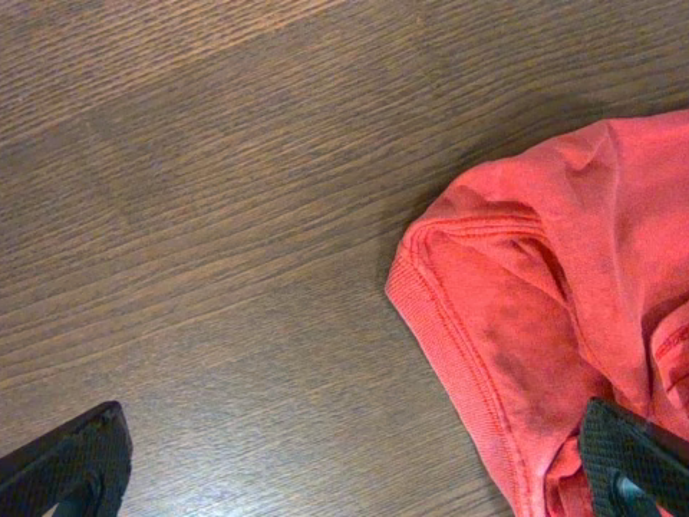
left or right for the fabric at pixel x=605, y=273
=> From what I can see, right.
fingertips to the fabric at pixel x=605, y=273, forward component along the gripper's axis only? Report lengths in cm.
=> About 9.9 cm along the axis.
